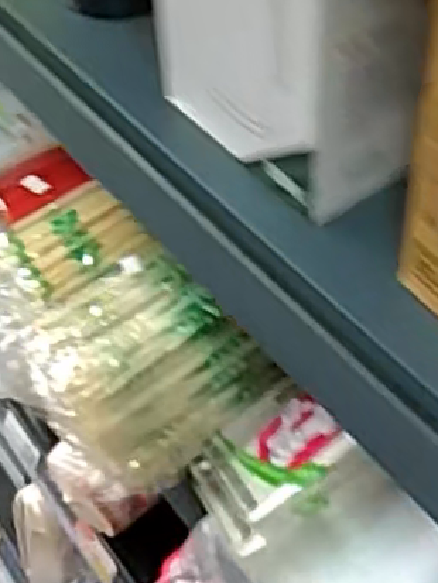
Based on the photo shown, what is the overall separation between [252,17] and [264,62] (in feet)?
0.064

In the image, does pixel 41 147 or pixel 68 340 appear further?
pixel 41 147

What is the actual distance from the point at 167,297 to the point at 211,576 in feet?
0.585

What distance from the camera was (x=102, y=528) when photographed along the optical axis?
901 millimetres

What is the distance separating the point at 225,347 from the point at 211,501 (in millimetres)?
103

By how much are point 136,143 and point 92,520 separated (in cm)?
55.5

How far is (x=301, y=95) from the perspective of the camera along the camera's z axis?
33.5 cm

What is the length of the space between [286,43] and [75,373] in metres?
0.323

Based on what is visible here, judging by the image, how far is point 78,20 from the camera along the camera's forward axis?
47.8cm

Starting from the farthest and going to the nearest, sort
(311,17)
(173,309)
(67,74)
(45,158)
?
(45,158), (173,309), (67,74), (311,17)

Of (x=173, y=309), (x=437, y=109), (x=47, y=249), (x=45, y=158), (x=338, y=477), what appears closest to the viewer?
(x=437, y=109)

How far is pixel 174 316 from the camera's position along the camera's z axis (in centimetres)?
60.1

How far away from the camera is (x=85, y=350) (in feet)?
1.959

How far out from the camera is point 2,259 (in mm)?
661

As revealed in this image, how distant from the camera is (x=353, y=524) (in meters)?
0.543

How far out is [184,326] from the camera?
1.967 feet

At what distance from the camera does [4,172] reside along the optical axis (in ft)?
2.422

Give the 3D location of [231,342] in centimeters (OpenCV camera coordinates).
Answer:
(0.8, 3.3, 60.2)

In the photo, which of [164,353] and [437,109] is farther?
[164,353]

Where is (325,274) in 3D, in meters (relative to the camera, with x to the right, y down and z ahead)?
(0.043, -0.007, 0.360)

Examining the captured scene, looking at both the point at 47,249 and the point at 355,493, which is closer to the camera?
the point at 355,493

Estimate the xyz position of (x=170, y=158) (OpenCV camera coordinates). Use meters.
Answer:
(-0.022, -0.061, 0.407)
